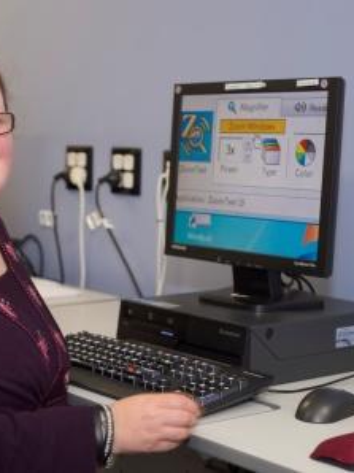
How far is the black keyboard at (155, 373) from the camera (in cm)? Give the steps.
Edges: (64, 343), (270, 384)
Physical size: about 32.6 cm
Apparent size = sqrt((270 - 64)^2 + (384 - 343)^2) = 210 px
Focal length: about 920 px
Distance from the camera = focal length * physical size / apparent size = 920 * 32.6 / 210 = 142.8 cm
